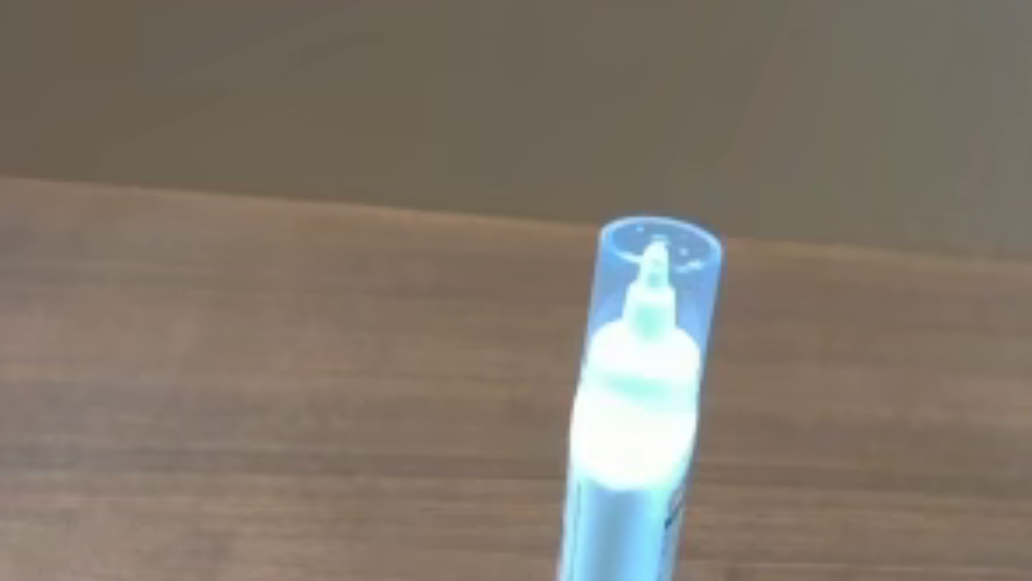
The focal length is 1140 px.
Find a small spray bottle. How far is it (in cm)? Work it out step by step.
Position in the image: (652, 295)
Edge pixels: (571, 468), (685, 485)
Span in pixels = sqrt((685 - 571)^2 + (485 - 468)^2) = 115 px
True span: about 2.8 cm
Distance from the camera = focal length * true span / span in pixels = 1140 * 2.8 / 115 = 27.8 cm
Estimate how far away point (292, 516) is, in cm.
39.0
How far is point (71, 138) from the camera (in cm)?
60.6
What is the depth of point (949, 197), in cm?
63.1
